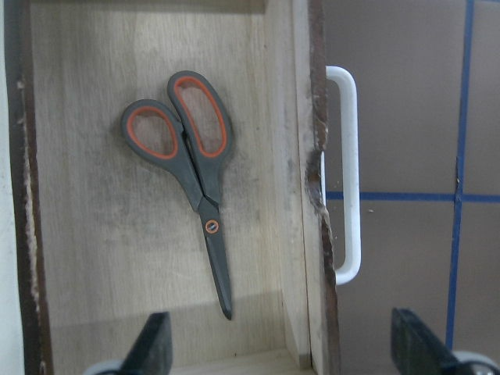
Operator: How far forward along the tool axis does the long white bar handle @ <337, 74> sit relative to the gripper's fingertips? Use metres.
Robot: 0.12 m.
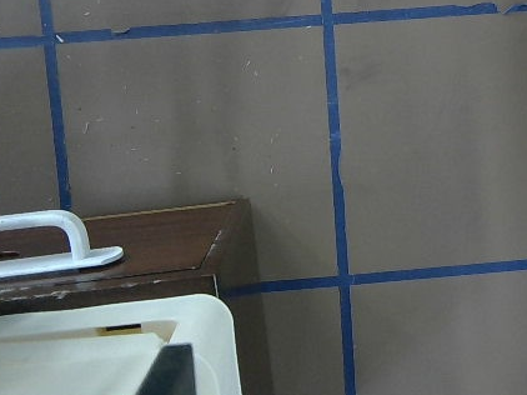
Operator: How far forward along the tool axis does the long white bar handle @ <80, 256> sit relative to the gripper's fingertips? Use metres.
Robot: 0.20 m.
